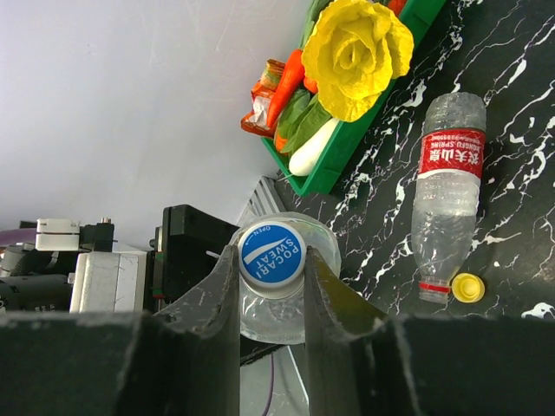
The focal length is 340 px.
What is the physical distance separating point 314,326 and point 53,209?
0.824 m

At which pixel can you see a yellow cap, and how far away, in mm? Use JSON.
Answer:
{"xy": [468, 287], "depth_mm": 362}

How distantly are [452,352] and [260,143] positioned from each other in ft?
2.536

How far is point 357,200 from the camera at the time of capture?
542 mm

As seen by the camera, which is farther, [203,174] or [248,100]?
[203,174]

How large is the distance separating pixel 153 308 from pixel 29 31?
0.573 meters

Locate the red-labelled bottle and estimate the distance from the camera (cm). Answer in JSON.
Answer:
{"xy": [447, 186], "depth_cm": 35.5}

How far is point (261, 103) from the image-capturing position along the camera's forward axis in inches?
25.68

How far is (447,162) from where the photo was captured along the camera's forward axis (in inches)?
13.94

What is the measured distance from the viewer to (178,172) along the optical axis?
30.40 inches

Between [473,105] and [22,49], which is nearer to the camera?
[473,105]

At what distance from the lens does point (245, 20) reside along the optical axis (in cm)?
61.4

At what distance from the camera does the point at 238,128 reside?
746 millimetres

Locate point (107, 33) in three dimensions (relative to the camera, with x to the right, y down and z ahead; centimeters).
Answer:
(-29.3, -30.1, 56.6)

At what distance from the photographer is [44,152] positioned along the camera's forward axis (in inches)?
25.83

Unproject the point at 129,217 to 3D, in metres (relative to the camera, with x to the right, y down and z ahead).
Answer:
(-0.363, 0.015, 0.812)

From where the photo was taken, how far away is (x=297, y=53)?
59.0 cm

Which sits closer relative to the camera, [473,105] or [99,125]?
[473,105]

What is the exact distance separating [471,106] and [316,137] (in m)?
0.249
